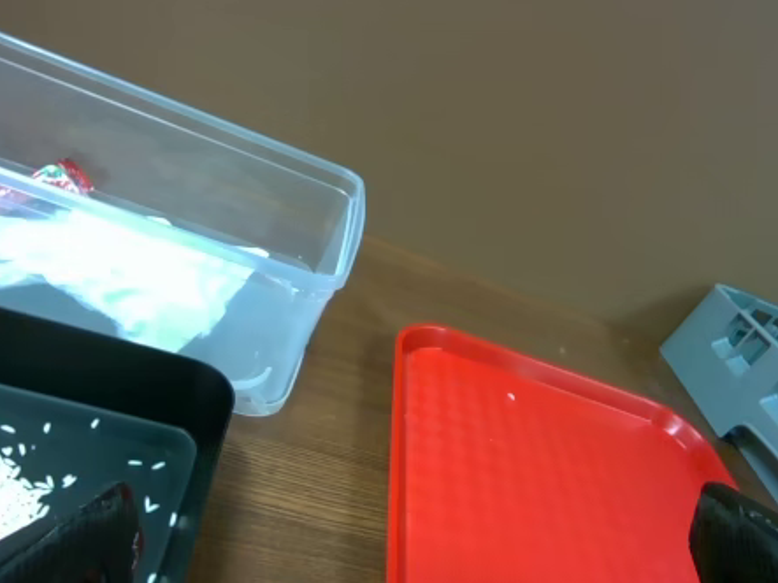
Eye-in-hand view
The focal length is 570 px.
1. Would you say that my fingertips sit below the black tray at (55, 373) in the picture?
Yes.
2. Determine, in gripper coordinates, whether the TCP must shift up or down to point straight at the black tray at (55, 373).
Down.
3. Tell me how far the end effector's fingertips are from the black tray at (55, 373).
0.261 m.
